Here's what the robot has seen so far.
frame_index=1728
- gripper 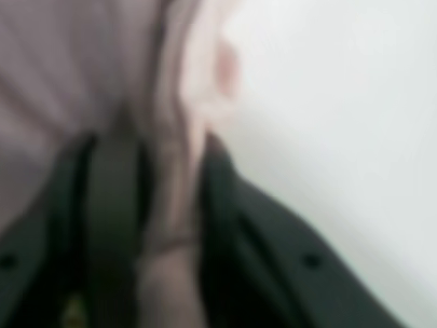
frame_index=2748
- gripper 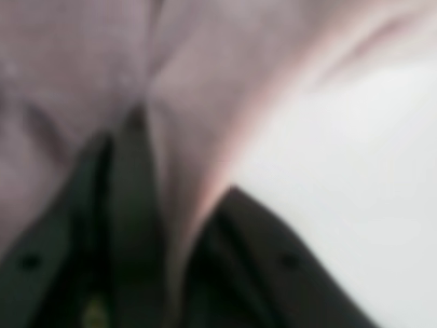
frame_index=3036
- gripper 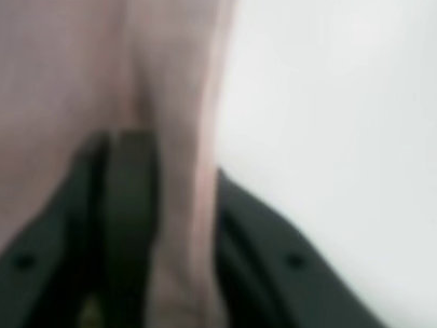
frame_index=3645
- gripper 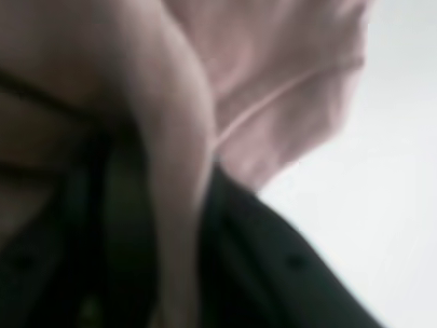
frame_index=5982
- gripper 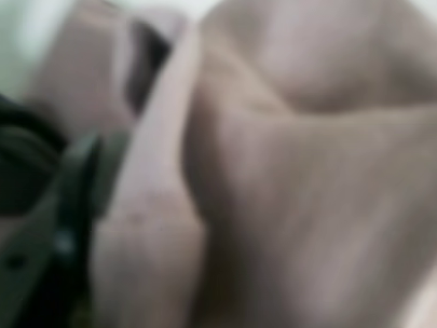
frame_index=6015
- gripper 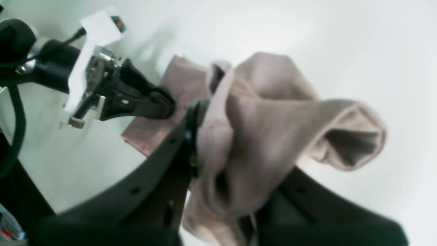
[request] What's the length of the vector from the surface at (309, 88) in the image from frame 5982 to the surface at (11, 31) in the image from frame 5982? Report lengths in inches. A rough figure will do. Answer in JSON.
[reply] {"result_in": 8}
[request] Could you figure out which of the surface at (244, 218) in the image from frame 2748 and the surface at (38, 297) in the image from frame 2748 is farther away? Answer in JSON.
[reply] {"result": "surface at (244, 218) in the image from frame 2748"}
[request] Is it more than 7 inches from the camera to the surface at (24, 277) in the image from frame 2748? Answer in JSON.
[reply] {"result": false}
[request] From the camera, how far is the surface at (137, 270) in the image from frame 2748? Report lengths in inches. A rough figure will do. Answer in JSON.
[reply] {"result_in": 4}
